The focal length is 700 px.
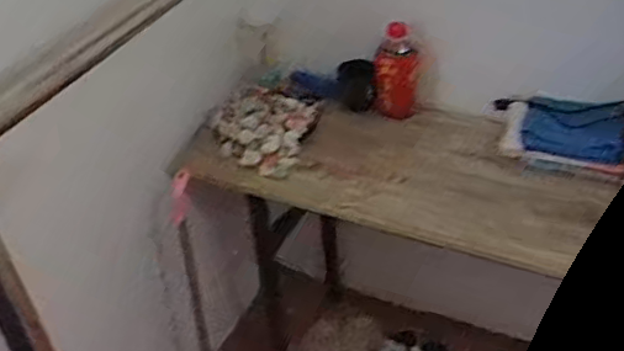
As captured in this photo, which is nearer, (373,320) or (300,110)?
(300,110)

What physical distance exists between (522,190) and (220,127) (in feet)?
1.943

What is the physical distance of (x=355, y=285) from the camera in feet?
5.805

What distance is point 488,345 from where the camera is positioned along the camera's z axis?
1756mm

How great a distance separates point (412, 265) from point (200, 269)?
1.692 ft

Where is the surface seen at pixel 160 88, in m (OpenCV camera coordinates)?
(-0.316, -0.183, 1.459)

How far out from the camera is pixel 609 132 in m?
1.277

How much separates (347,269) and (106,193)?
0.609 m

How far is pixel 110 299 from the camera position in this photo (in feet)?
5.321

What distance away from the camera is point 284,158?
1.384 m

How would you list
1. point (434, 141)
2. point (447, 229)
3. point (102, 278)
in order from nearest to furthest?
1. point (447, 229)
2. point (434, 141)
3. point (102, 278)

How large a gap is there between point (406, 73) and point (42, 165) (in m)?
0.790

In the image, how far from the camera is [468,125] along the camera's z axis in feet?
4.593

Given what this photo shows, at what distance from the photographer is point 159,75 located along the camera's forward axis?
4.709 ft

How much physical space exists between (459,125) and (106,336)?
0.941 m

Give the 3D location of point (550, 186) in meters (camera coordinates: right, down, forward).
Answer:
(0.425, 0.020, 1.265)

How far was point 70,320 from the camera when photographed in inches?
63.18

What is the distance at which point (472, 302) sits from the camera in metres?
1.757

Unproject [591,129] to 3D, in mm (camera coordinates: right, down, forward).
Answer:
(506, -83, 1289)

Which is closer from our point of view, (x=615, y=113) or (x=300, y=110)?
(x=615, y=113)

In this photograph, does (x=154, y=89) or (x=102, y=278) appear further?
(x=102, y=278)

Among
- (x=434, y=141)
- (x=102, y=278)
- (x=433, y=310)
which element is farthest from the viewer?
(x=433, y=310)

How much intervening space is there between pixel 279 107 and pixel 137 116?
0.310 meters
